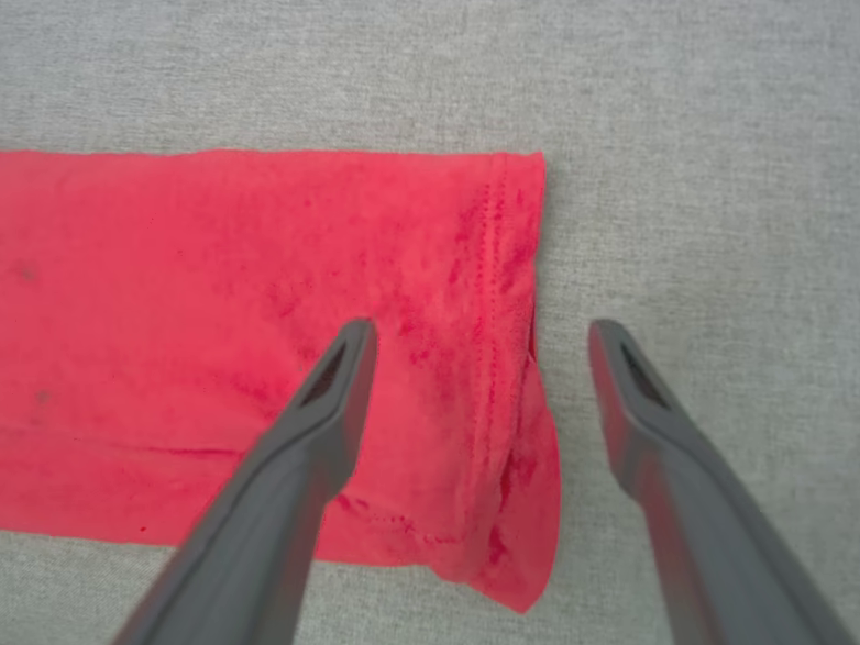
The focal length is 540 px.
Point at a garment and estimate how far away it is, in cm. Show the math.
Pixel: (95, 302)
Opposite edges: (156, 543), (174, 156)
Size in pixels = √((174 − 156)² + (543 − 156)²) = 387 px
Actual size ≈ 12.5 cm
Depth = focal length × actual size ÷ size in pixels = 540 × 12.5 ÷ 387 = 17.4 cm
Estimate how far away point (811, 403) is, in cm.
16.3
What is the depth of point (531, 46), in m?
0.188
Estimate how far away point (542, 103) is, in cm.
18.3
